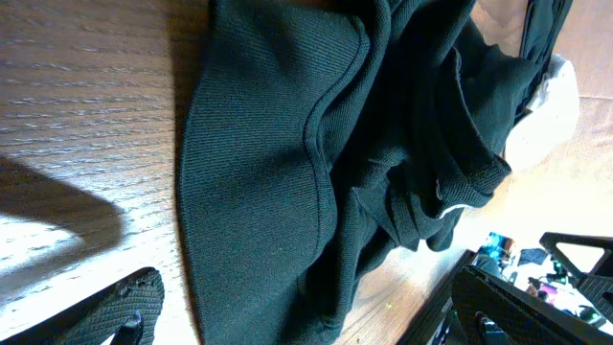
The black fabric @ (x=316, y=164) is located 0.064 meters from the end effector's fingertips.
